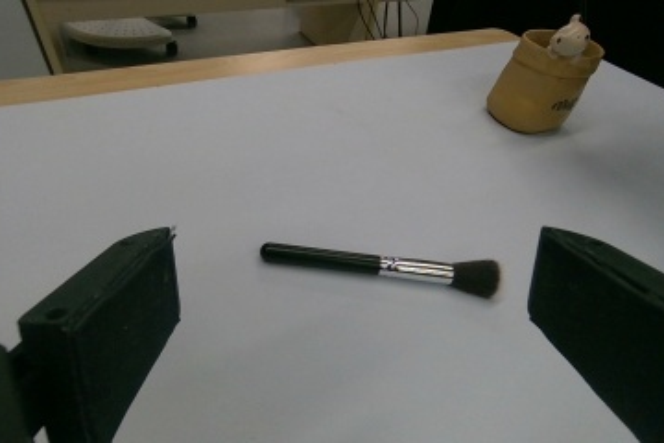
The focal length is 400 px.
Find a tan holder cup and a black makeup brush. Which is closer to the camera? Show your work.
Tan holder cup: pixel (541, 83), depth ≈ 36.3 cm
Black makeup brush: pixel (382, 268), depth ≈ 24.5 cm
Compare the depths: 24.5 < 36.3
Closer: black makeup brush
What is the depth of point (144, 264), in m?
0.08
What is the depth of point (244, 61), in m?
0.49
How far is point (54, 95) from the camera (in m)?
0.39
